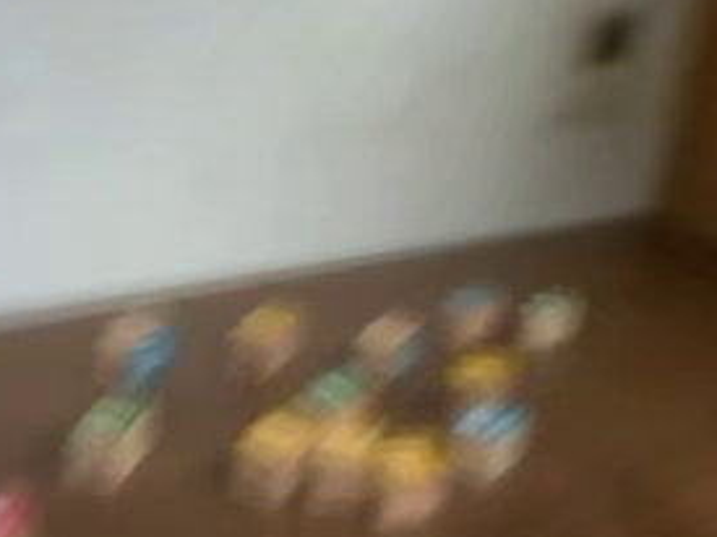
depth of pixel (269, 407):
55.0 centimetres
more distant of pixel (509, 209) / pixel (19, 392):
pixel (509, 209)
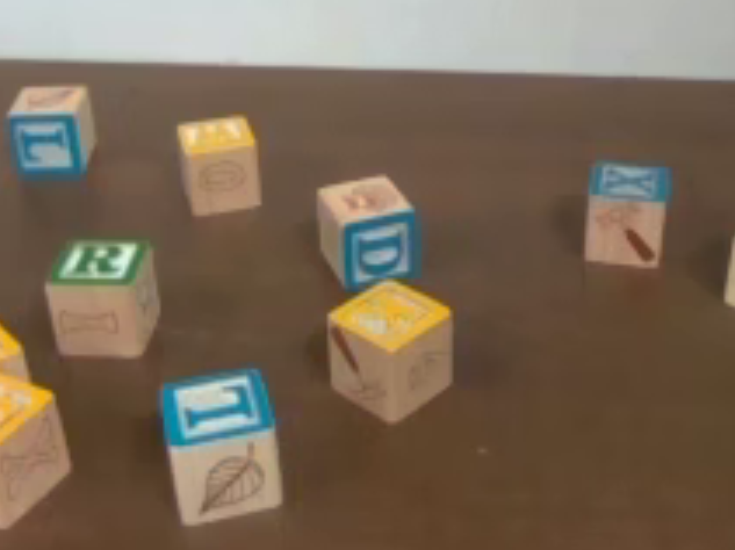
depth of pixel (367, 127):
56.5 centimetres
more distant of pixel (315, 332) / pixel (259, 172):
pixel (259, 172)
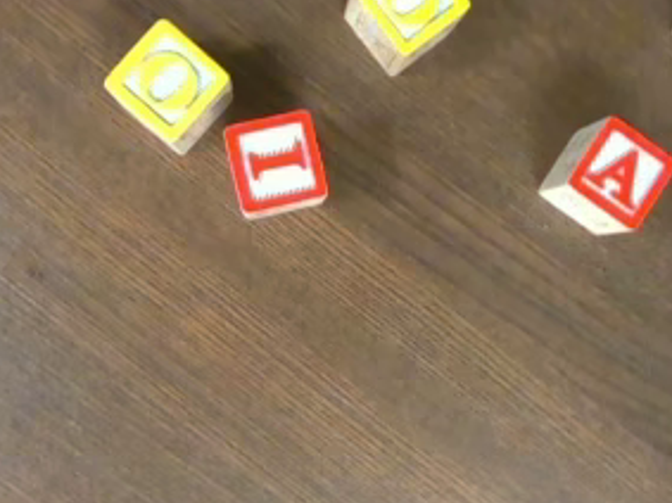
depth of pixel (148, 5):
28.7 centimetres
